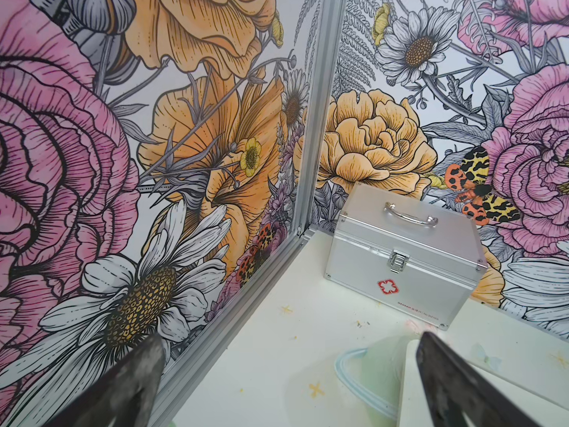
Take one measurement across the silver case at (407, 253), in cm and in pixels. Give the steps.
Real size ≈ 21.3 cm
Opposite edges: (386, 303), (429, 204)
Size in pixels = sqrt((429 - 386)^2 + (303 - 204)^2) = 108 px
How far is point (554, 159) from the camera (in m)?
0.437
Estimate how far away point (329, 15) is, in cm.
49.6
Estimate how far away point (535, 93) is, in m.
0.417
